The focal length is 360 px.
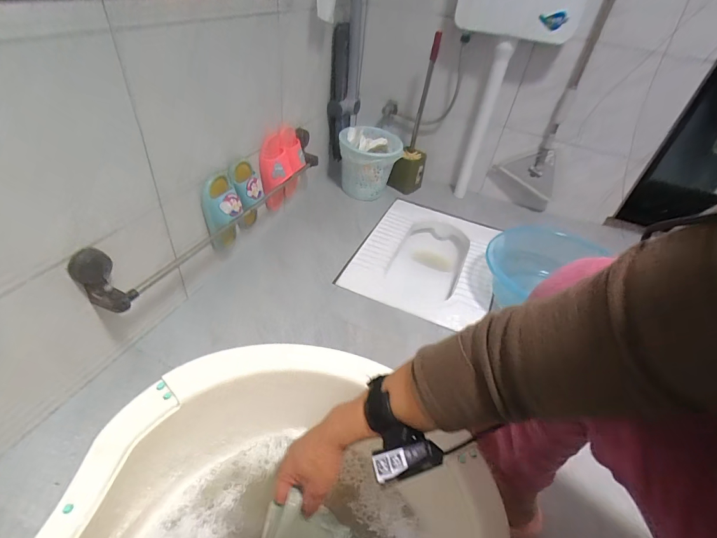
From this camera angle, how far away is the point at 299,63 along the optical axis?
1046 mm

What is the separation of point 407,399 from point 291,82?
3.304 ft

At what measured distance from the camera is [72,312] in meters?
0.740

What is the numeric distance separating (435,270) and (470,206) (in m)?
0.361

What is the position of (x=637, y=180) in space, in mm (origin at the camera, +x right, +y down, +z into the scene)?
(1018, -321, 1324)

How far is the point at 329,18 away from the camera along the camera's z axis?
1.109 meters

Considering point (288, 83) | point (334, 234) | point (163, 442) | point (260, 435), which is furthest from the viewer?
point (334, 234)

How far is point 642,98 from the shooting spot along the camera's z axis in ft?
3.576

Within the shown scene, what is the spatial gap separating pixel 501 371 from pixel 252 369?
38.1cm

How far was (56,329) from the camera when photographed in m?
0.716

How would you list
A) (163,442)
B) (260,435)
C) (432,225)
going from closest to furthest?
(163,442) → (260,435) → (432,225)

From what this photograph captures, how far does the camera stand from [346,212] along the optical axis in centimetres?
131.5

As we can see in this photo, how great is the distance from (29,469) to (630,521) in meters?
0.999

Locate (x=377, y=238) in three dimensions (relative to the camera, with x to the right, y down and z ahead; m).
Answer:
(0.064, -0.103, 1.238)

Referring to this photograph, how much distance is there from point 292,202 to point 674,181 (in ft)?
4.759

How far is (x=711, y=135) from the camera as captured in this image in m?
1.302

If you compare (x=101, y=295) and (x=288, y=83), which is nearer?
(x=101, y=295)

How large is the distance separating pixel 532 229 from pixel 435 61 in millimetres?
626

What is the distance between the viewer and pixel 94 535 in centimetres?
45.9

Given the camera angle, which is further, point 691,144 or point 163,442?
point 691,144

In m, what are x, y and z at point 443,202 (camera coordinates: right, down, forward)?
(0.341, -0.265, 1.451)

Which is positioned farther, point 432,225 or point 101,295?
point 432,225

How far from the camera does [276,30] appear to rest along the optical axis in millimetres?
926
